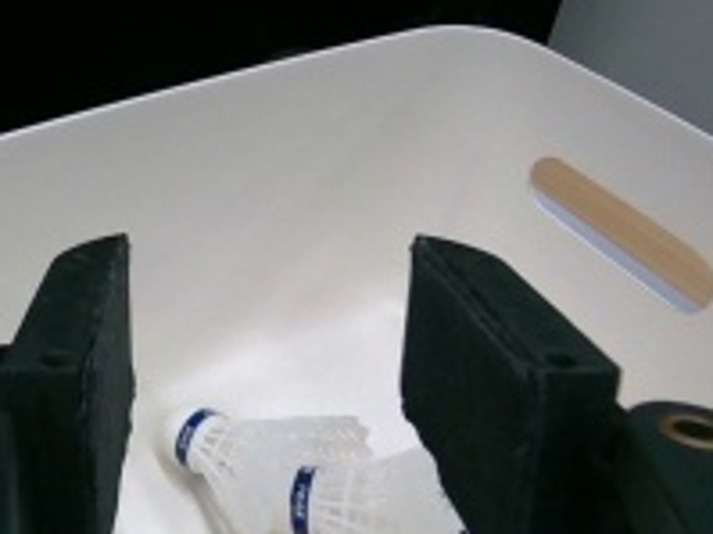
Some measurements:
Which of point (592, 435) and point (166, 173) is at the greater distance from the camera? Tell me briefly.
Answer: As for point (592, 435) and point (166, 173), the farther away is point (166, 173).
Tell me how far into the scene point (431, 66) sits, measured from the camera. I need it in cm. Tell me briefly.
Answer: The camera is separated from point (431, 66) by 32.4 cm.
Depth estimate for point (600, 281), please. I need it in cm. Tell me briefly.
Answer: The distance from the camera to point (600, 281) is 32.9 cm.
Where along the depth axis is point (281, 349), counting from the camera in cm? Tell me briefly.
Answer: Point (281, 349) sits 36.9 cm from the camera.
